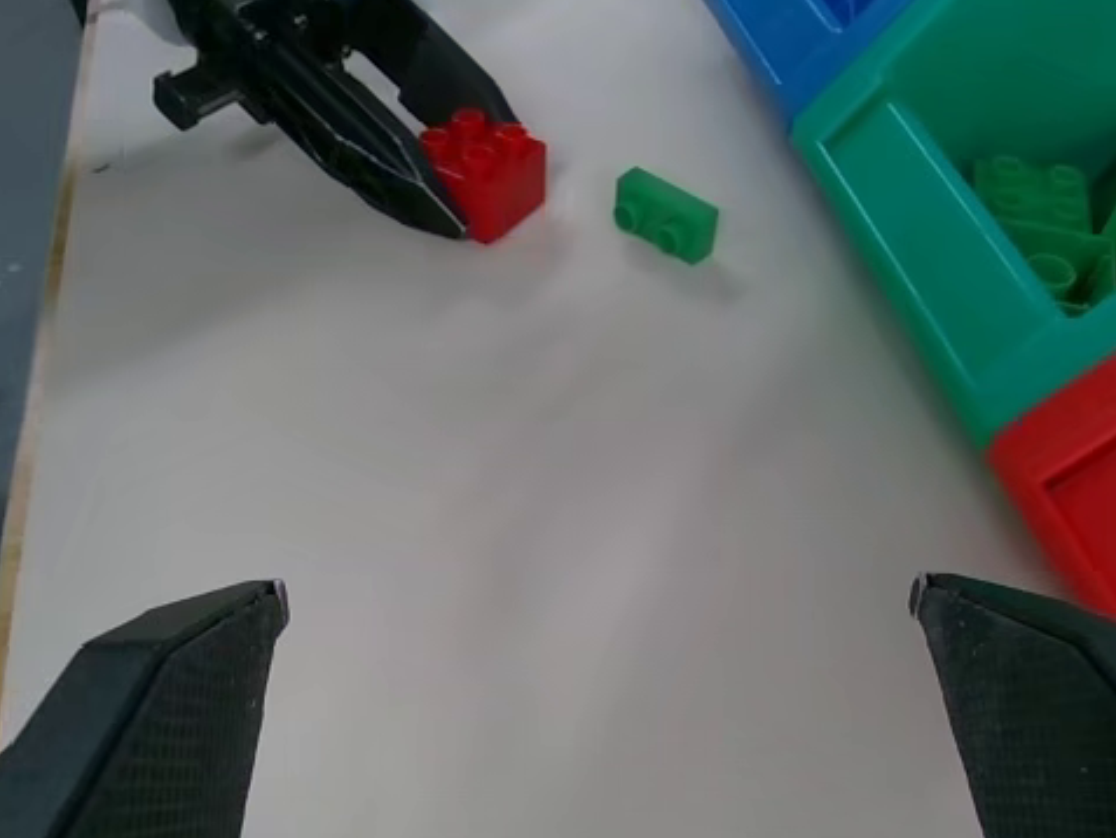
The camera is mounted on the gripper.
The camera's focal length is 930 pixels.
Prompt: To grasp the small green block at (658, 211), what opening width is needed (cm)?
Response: 1.7 cm

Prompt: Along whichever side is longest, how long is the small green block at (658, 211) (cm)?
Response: 3.3 cm

